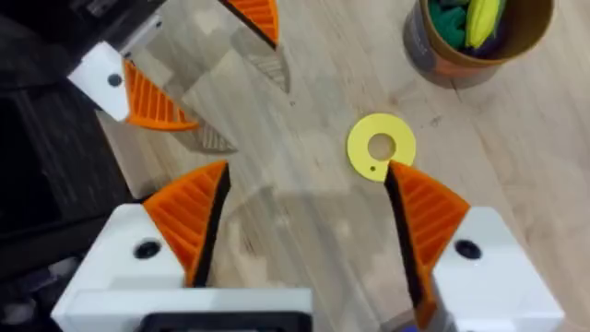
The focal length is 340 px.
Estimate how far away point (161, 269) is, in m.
0.109
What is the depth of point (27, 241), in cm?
22.4
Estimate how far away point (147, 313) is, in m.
0.092
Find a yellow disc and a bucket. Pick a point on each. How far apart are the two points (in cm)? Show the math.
Yellow disc: at (378, 124), depth ≈ 43.5 cm
Bucket: at (437, 59), depth ≈ 39.4 cm
Difference across the image ≈ 9.3 cm
Depth difference = 43.5 - 39.4 = 4.1 cm
Distance = sqrt(difference across the image^2 + depth difference^2) = sqrt(9.3^2 + 4.1^2) = 10.2 cm
